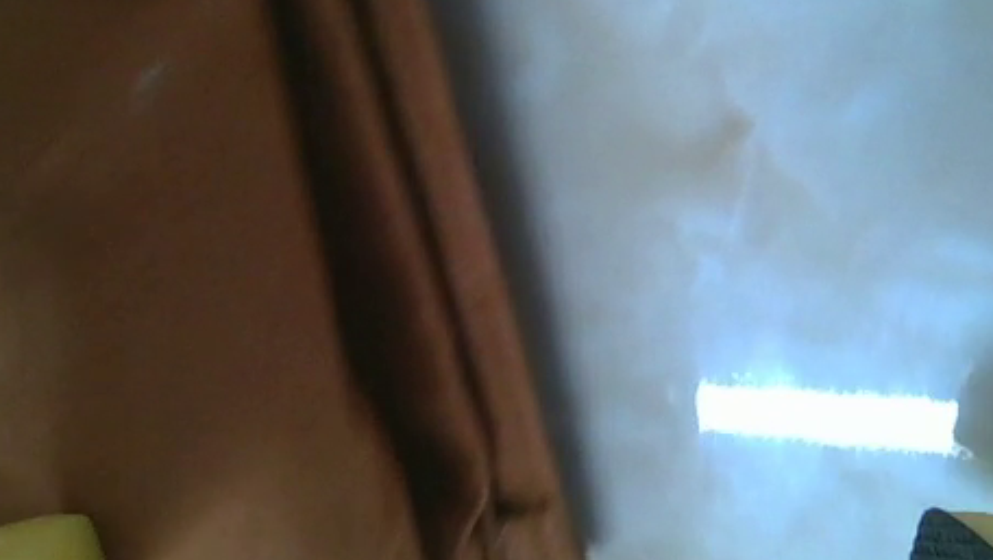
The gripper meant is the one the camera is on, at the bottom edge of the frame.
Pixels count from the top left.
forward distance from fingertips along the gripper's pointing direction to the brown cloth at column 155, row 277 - 1.2 centimetres
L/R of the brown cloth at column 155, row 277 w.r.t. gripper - Left
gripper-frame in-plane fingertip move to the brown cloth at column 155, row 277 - Left 3.8 centimetres, then up 2.8 centimetres
